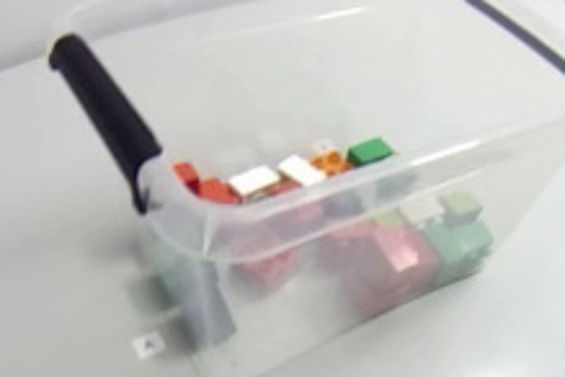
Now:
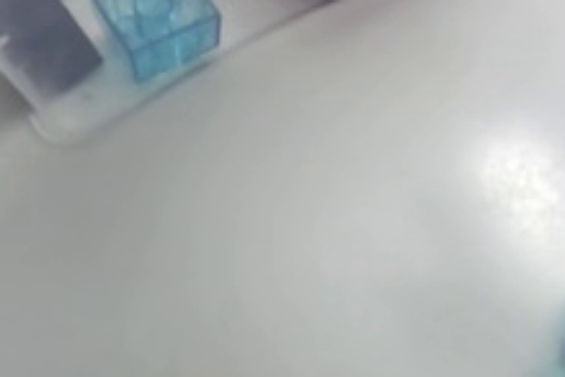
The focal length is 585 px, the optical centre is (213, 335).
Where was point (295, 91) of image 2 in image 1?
[345, 373]
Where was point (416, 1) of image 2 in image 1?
[414, 318]
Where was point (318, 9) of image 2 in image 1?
[362, 324]
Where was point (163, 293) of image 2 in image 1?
out of view
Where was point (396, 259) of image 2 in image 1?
out of view
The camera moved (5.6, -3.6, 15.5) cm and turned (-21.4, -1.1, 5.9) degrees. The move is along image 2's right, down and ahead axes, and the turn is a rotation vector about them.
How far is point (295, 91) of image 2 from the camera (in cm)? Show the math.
In image 1: (345, 373)
Lens distortion: too large to triangulate
Depth by eye ≈ 18.0 cm
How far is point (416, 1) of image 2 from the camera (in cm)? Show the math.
In image 1: (414, 318)
Lens distortion: too large to triangulate
Depth by eye ≈ 18.4 cm
